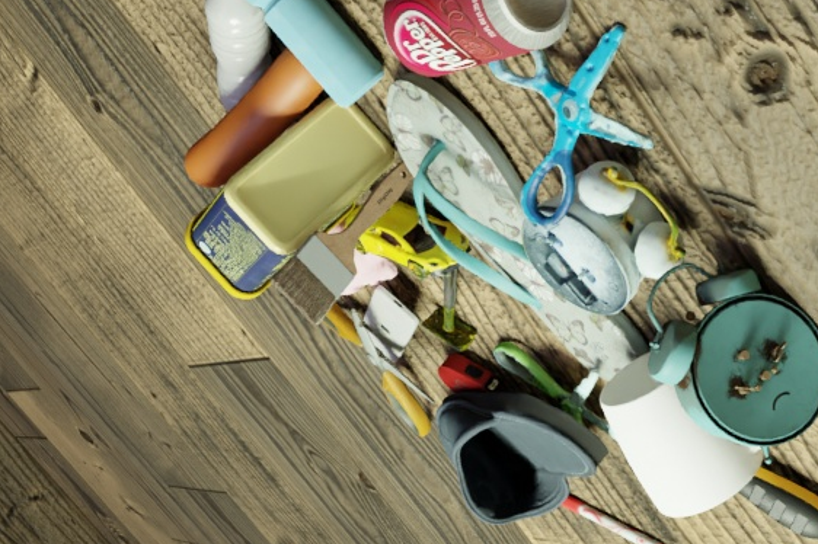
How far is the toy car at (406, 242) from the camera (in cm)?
99.4
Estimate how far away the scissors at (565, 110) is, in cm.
77.1
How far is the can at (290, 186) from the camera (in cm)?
98.1
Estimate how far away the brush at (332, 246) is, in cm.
93.4
